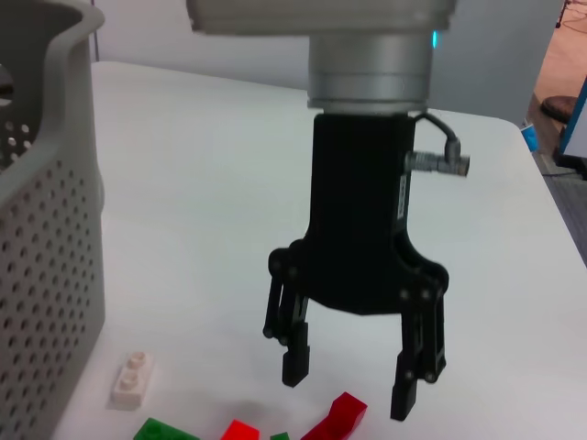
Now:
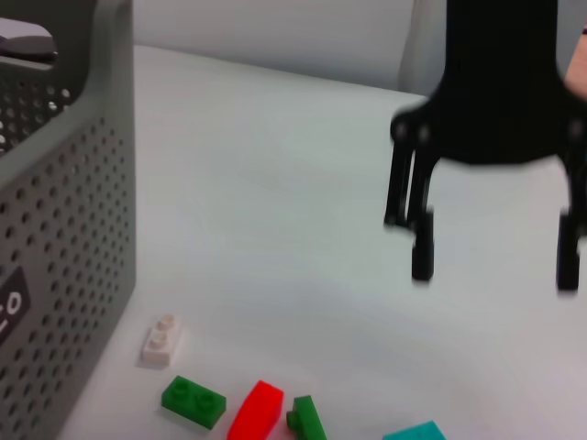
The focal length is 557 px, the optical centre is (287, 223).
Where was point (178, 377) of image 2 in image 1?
[150, 419]
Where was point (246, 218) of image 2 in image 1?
[218, 243]
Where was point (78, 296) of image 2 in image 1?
[40, 345]
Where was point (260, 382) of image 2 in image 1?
[234, 421]
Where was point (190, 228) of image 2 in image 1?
[161, 256]
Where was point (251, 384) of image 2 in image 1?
[225, 424]
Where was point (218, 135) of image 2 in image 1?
[189, 155]
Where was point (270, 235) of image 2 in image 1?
[243, 259]
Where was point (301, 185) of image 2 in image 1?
[274, 205]
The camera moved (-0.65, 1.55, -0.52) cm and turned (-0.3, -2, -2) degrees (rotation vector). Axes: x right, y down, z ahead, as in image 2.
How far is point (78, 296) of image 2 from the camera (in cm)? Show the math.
Match in image 1: (40, 345)
Lens distortion: small
Without the rotation = (40, 345) rotated by (0.3, 2, 2) degrees = (59, 332)
Parallax in y = 332 - 296 = 36 px
Pixels from centre = 332 - 223 = 109 px
Depth = (focal length * move down - pixels from centre * move ahead) / parallax = (557 * 1.55 - 109 * (-0.52)) / 36 = (863.35 - (-56.68)) / 36 = 920.03 / 36 = 25.6 cm
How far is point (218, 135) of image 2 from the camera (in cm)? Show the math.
Match in image 1: (189, 155)
Lens distortion: small
Without the rotation = (189, 155) rotated by (0.3, 2, 2) degrees = (211, 149)
Parallax in y = 149 - 135 = 14 px
Pixels from centre = 149 - 223 = -74 px
Depth = (focal length * move down - pixels from centre * move ahead) / parallax = (557 * 1.55 - (-74) * (-0.52)) / 14 = (863.35 - 38.48) / 14 = 824.87 / 14 = 58.9 cm
